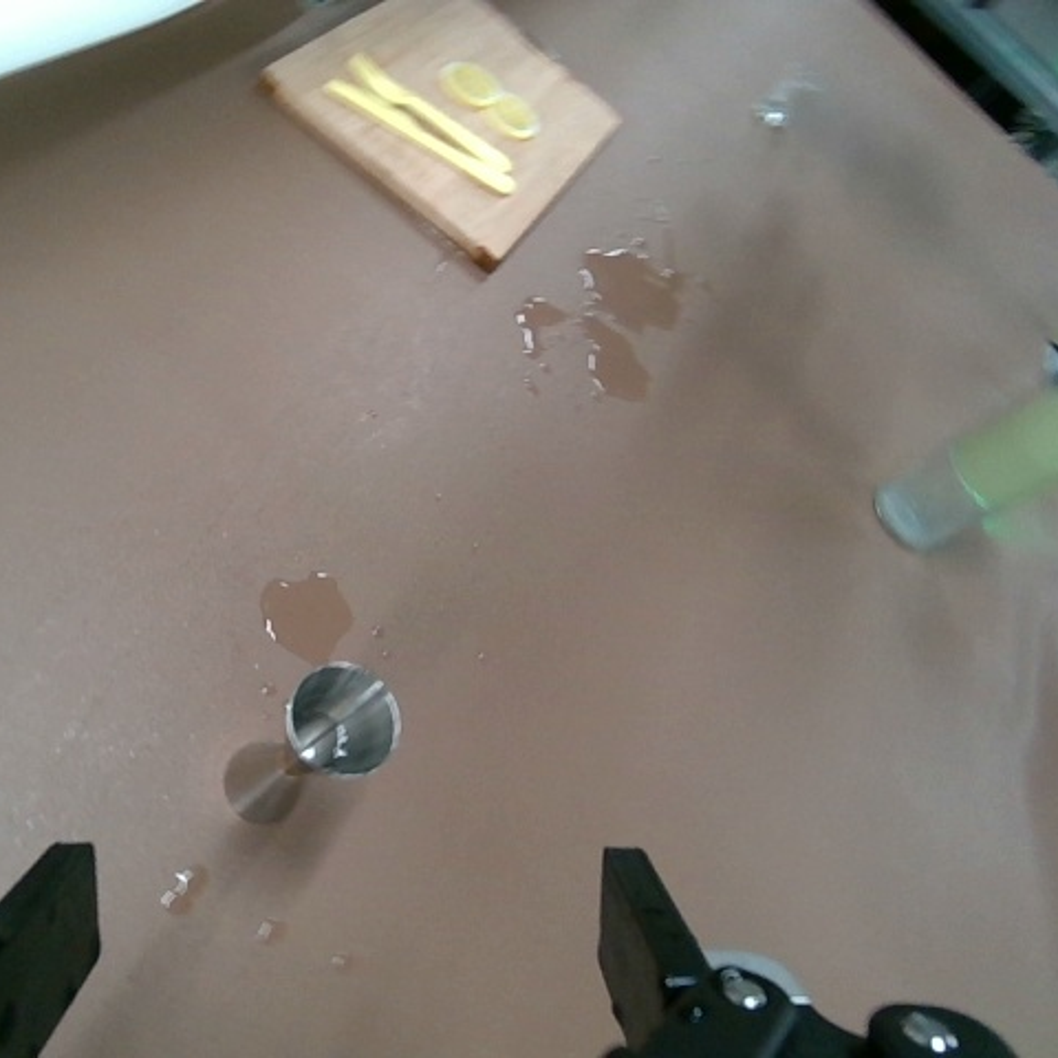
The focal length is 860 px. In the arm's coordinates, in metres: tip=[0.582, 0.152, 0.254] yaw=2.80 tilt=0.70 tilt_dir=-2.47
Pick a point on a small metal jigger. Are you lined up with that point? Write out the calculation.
Small metal jigger: at (258, 776)
Going straight down, the gripper lands at: (144, 938)
Offset right in the picture ≈ 0.048 m
Offset up in the picture ≈ 0.077 m
Picture right, in the arm's axes = (cos(yaw), sin(yaw)) = (cos(2.80), sin(2.80)) = (-0.942, 0.335)
Picture up, in the arm's axes = (-sin(yaw), cos(yaw)) = (-0.335, -0.942)
Move = offset right × picture right + offset up × picture up = 0.048 × (-0.942, 0.335) + 0.077 × (-0.335, -0.942) = (-0.071, -0.056) m
Target = tip + move = (0.582, 0.152) + (-0.071, -0.056) = (0.511, 0.096) m
Distance to move = √((-0.071)² + (-0.056)²) = 0.090 m
Lined up (within 0.02 m)? 0.090 ≥ 0.02, so no
